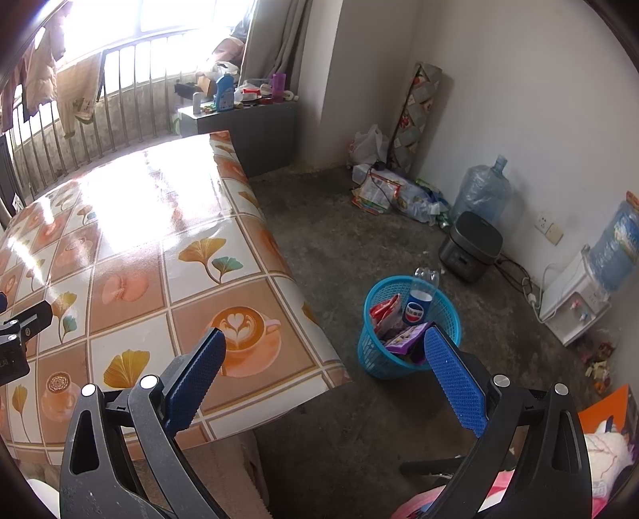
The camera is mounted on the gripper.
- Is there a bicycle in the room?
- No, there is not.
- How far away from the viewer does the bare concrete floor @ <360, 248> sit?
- 38.0 in.
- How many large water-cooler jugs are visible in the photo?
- Two large water-cooler jugs are visible.
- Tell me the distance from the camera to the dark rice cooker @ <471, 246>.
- 31.9 in.
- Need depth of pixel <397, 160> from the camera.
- 54.7 in.
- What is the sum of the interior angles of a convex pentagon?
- The interior angles of a convex pentagon sum to 540 degrees.
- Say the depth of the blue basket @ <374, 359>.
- 21.4 in.
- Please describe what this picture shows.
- The picture shows a room with a concrete floor, where two black grippers with blue pads are held near a table with a glossy patterned cover, a waste basket holding discarded items stands on the floor, and clothes hang by a bright, railed window.
